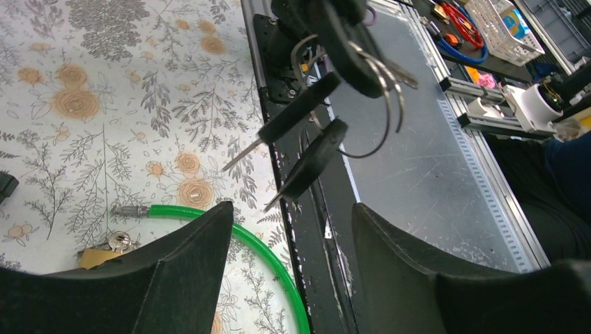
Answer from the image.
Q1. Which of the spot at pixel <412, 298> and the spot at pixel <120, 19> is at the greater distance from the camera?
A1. The spot at pixel <120, 19>

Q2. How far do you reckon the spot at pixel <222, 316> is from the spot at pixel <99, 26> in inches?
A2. About 16.2 inches

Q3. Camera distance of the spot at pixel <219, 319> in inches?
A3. About 12.2 inches

